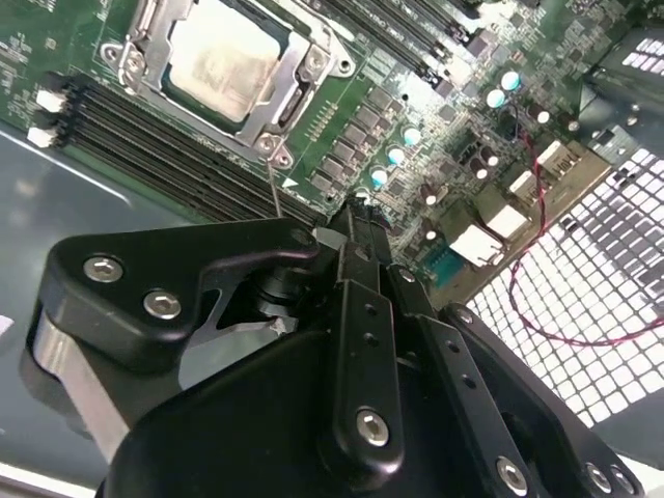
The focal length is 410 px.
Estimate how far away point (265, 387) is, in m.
0.07
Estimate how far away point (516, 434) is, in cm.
9.3
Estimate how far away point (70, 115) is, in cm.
19.5
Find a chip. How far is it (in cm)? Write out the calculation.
Pixel: (223, 57)
Edge pixels: (176, 28), (261, 85)
Size in the image = sqrt((261 - 176)^2 + (85 - 28)^2) = 102 px
Actual size ≈ 4.3 cm
Depth = focal length * actual size / size in the image = 410 * 4.3 / 102 = 17.3 cm
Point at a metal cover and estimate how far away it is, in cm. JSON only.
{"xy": [296, 84], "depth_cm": 19.0}
